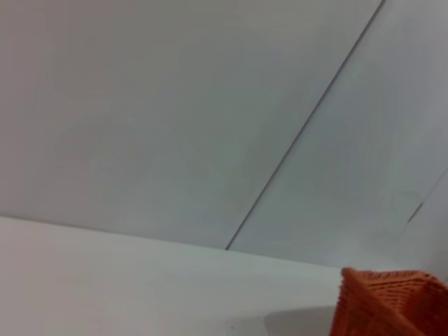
Question: Give me the depth of the point at (51, 211).
Answer: 38.2 centimetres

Question: The point at (77, 311) vs the point at (224, 210), which is nearer the lens?
Answer: The point at (77, 311)

Question: In terms of distance to the camera, which is greater: the point at (342, 126) or the point at (32, 150)?
Answer: The point at (342, 126)

Question: Checking: how far is the point at (346, 176) from my camera right now?
Answer: 58.4 centimetres

